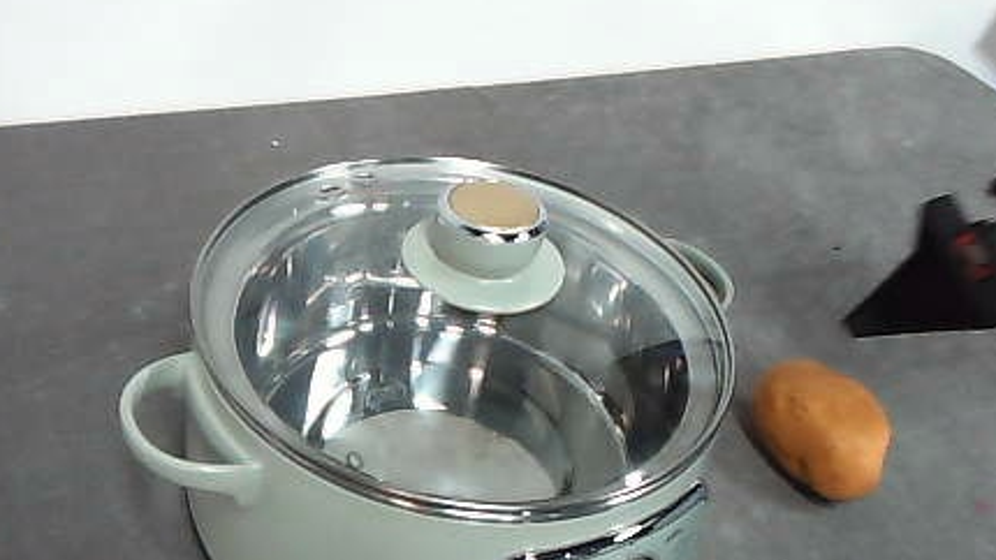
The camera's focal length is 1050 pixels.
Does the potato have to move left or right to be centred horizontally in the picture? Left
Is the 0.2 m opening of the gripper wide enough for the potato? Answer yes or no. Yes
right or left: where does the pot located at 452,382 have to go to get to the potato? Right
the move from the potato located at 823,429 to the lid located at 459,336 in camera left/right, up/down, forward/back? 0.20 m to the left, then 0.05 m up, then 0.02 m back
